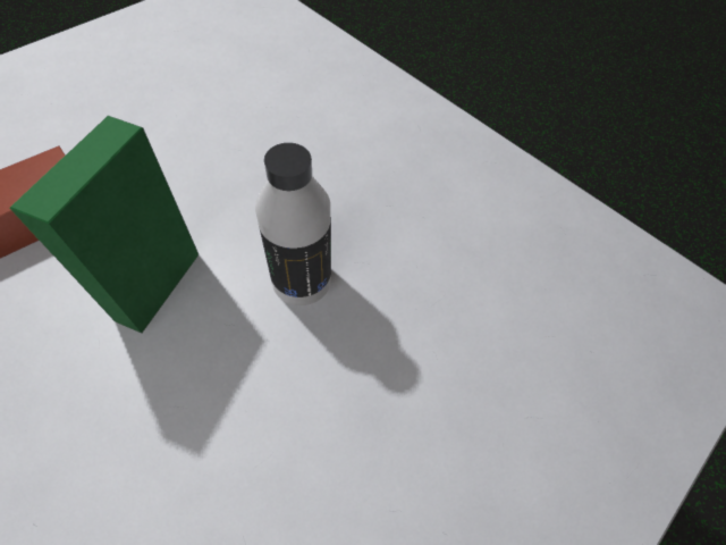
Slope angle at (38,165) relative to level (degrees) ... 0
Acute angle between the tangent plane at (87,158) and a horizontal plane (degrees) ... 0
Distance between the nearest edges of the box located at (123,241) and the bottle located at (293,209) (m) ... 0.07
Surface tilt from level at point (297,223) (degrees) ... 65
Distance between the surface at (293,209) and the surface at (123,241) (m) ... 0.12
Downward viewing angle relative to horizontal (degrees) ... 58
